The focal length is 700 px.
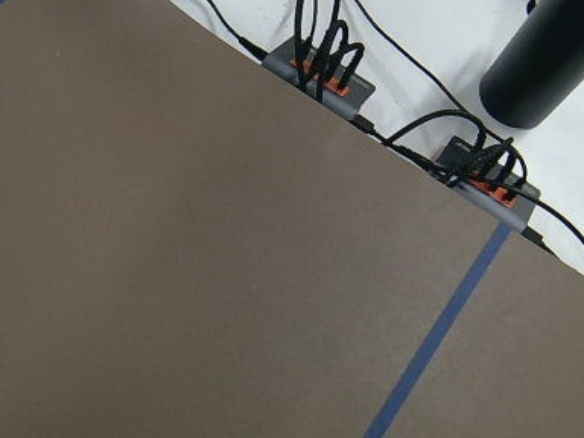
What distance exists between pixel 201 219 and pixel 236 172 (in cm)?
4.4

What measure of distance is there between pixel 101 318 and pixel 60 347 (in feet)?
0.101

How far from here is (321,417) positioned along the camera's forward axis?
1.426 feet

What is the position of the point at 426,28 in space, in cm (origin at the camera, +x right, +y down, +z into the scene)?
(13.1, -18.7, 71.8)

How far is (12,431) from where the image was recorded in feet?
1.299

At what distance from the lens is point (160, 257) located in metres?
0.457

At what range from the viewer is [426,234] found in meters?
0.501

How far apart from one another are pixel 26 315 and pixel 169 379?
0.322ft

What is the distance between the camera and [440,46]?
712 mm

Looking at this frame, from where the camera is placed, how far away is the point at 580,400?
0.472 metres

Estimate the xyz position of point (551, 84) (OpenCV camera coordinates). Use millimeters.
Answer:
(220, -114, 628)

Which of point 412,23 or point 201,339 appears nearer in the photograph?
point 201,339

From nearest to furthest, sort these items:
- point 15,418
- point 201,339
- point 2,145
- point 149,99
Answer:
point 15,418 < point 201,339 < point 2,145 < point 149,99

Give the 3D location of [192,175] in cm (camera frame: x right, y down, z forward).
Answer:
(-6.9, -3.0, 48.6)

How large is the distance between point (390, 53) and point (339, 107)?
111mm

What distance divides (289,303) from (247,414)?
7.8 centimetres

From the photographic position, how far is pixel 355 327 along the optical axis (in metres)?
0.463

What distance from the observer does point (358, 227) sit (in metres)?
0.494

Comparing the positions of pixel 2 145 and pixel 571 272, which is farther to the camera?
pixel 571 272

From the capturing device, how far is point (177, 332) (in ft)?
1.441

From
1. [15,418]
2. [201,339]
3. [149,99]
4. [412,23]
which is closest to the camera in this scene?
[15,418]

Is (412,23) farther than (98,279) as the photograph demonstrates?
Yes

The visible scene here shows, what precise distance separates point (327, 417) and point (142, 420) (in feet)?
0.378
